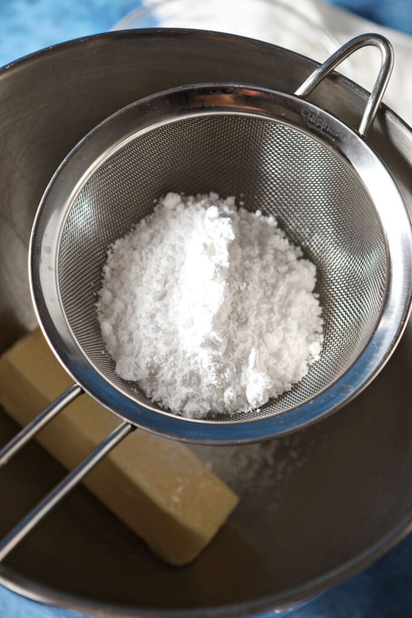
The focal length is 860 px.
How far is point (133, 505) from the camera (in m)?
0.322
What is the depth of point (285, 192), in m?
0.338
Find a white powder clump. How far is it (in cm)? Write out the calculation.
Position in the image: (209, 308)
Opposite edges: (116, 241), (303, 376)
Size in the image = √((303 - 116)² + (376 - 241)²) = 231 px
Physical size ≈ 8.4 cm
Depth = focal length · physical size / size in the image = 860 · 8.4 / 231 = 31.3 cm
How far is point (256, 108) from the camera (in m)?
0.312
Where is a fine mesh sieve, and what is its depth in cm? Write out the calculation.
Position in the image: (262, 187)
Opposite edges: (75, 202), (386, 254)
Size in the image = √((386 - 75)² + (254 - 202)²) = 315 px
Physical size ≈ 12.0 cm
Depth = focal length · physical size / size in the image = 860 · 12.0 / 315 = 32.8 cm
